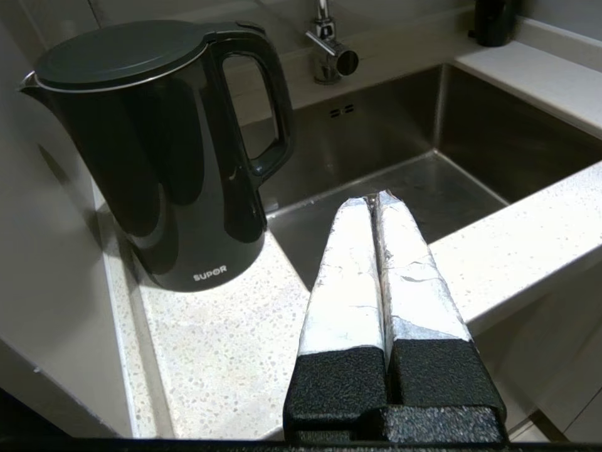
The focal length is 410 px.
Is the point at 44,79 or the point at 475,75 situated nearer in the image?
the point at 44,79

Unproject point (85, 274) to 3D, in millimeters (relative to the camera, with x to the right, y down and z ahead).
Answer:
(-184, 42, 364)

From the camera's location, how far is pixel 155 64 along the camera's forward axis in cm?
28.9

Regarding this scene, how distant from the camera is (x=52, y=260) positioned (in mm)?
314

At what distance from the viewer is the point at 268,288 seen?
0.419 meters

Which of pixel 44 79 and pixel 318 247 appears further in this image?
pixel 318 247

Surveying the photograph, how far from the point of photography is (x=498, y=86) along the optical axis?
0.693 metres

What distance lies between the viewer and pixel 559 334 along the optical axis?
0.585 m

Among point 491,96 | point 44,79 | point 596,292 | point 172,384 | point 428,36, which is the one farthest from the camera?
point 428,36

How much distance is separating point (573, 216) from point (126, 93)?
18.11 inches

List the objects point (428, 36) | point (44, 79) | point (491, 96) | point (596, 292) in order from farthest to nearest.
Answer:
point (428, 36) > point (491, 96) > point (596, 292) > point (44, 79)

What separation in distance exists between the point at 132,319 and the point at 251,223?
141 mm

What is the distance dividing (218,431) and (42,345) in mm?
142

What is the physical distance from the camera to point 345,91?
750mm

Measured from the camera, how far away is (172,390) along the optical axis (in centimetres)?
35.0

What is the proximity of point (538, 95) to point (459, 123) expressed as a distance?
0.179 m

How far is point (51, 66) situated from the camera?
0.300m

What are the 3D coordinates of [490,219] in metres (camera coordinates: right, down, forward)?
(0.221, -0.008, 0.460)

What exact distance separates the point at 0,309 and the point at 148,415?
0.142 m

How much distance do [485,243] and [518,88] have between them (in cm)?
38.5

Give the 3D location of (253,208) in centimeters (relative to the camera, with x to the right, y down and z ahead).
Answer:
(-4.7, -1.8, 41.8)

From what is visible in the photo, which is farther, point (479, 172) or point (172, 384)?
point (479, 172)

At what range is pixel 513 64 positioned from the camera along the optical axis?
0.733m
